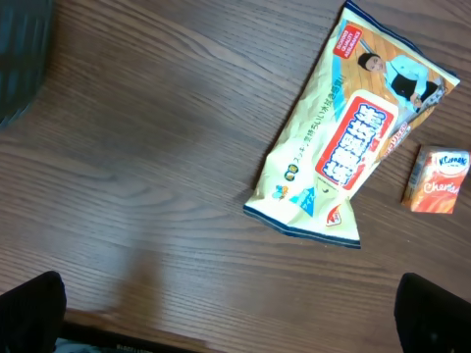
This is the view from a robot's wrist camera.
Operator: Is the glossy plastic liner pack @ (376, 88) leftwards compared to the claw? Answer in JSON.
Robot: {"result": false}
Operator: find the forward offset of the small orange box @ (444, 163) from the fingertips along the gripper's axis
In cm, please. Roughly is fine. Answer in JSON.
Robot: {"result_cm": 26}
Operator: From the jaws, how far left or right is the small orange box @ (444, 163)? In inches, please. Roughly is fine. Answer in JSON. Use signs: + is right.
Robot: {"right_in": 10}
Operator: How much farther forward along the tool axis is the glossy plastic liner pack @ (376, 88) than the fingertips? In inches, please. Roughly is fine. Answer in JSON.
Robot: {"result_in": 9}
